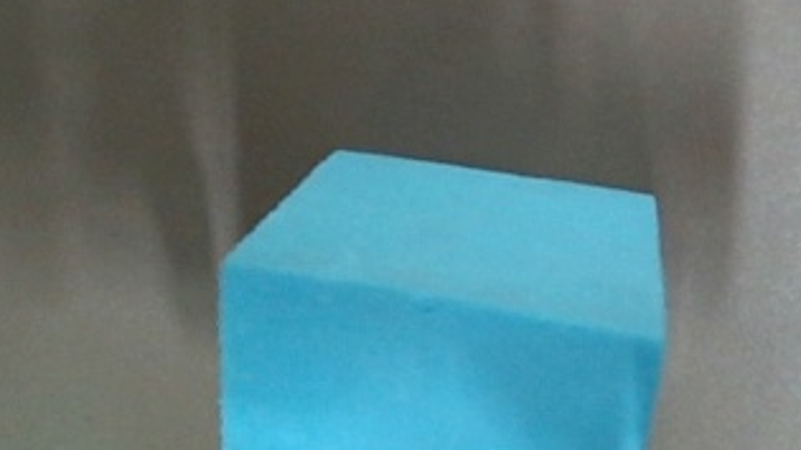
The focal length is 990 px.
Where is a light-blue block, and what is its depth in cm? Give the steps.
Location: (446, 329)
Edges: (222, 382), (645, 442)
Span in the image = sqrt((645 - 222)^2 + (442 - 382)^2) = 427 px
Real span ≈ 5.7 cm
Depth = focal length * real span / span in the image = 990 * 5.7 / 427 = 13.2 cm
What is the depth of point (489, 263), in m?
0.140
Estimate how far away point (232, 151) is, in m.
0.191
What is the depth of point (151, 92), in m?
0.190
